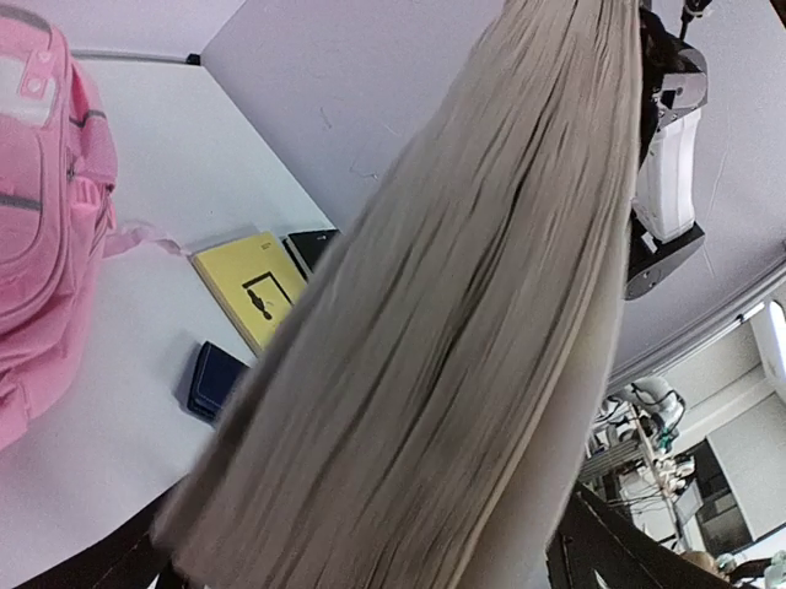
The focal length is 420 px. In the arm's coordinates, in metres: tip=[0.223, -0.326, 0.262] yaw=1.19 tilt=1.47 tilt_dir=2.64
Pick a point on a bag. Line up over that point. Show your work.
Bag: pixel (37, 209)
Going straight down, the gripper lands at: (101, 573)
Error right in the image ≈ -0.168 m
Error up in the image ≈ 0.151 m
Image right, in the arm's axes = (cos(yaw), sin(yaw)) = (cos(1.19), sin(1.19)) = (0.372, 0.928)
Image up, in the arm's axes = (-sin(yaw), cos(yaw)) = (-0.928, 0.372)
Move = error right × image right + error up × image up = -0.168 × (0.372, 0.928) + 0.151 × (-0.928, 0.372) = (-0.203, -0.100) m
Target = tip + move = (0.223, -0.326) + (-0.203, -0.100) = (0.020, -0.426) m
Length of the move = √((-0.203)² + (-0.100)²) = 0.226 m
Lined up before the move (within 0.02 m)? 0.226 ≥ 0.02, so no
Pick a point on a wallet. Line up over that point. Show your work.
Wallet: pixel (215, 378)
Going straight down, the gripper lands at: (101, 573)
Error right in the image ≈ 0.026 m
Error up in the image ≈ 0.196 m
Image right, in the arm's axes = (cos(yaw), sin(yaw)) = (cos(1.19), sin(1.19)) = (0.372, 0.928)
Image up, in the arm's axes = (-sin(yaw), cos(yaw)) = (-0.928, 0.372)
Move = error right × image right + error up × image up = 0.026 × (0.372, 0.928) + 0.196 × (-0.928, 0.372) = (-0.172, 0.097) m
Target = tip + move = (0.223, -0.326) + (-0.172, 0.097) = (0.051, -0.229) m
Length of the move = √((-0.172)² + 0.097²) = 0.197 m
Lined up before the move (within 0.02 m)? 0.197 ≥ 0.02, so no
